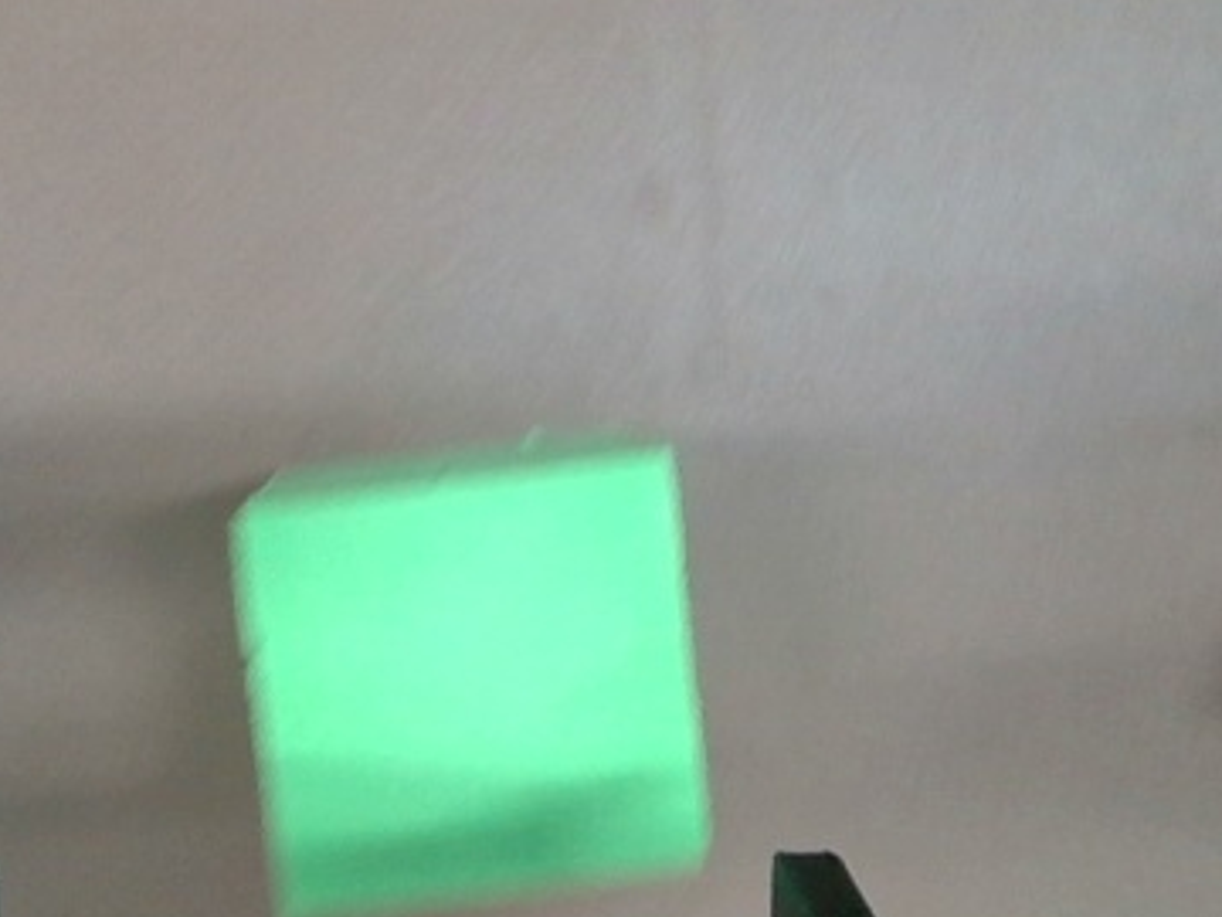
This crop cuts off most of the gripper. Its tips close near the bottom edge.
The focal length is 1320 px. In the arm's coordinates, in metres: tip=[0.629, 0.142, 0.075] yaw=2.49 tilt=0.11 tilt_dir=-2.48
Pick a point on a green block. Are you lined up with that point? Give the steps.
Green block: at (466, 667)
Going straight down, the gripper lands at: (391, 826)
Error right in the image ≈ 0.010 m
Error up in the image ≈ 0.023 m
Image right, in the arm's axes = (cos(yaw), sin(yaw)) = (cos(2.49), sin(2.49)) = (-0.795, 0.606)
Image up, in the arm's axes = (-sin(yaw), cos(yaw)) = (-0.606, -0.795)
Move = error right × image right + error up × image up = 0.010 × (-0.795, 0.606) + 0.023 × (-0.606, -0.795) = (-0.022, -0.012) m
Target = tip + move = (0.629, 0.142) + (-0.022, -0.012) = (0.607, 0.130) m
Distance to move = √((-0.022)² + (-0.012)²) = 0.025 m
Lined up (within 0.02 m)? 0.025 ≥ 0.02, so no
